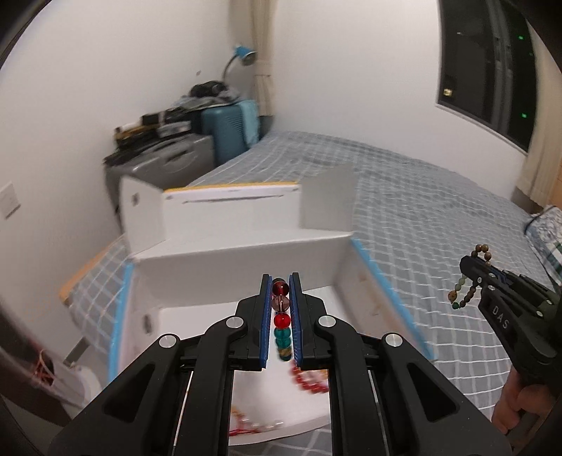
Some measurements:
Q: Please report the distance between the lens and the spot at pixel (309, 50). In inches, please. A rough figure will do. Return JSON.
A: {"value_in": 36}
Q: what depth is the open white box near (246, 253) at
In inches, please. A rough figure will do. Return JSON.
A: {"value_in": 12}
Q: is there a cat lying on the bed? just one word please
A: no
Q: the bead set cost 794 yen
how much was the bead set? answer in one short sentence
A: the bead set cost 794 yen.
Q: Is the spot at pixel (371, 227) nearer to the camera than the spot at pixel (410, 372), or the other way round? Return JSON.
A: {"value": "spot at pixel (410, 372)"}
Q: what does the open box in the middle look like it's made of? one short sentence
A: it looks like it's made of cardboard.
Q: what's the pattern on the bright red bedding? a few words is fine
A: the bedding's actually grey, with a checked pattern
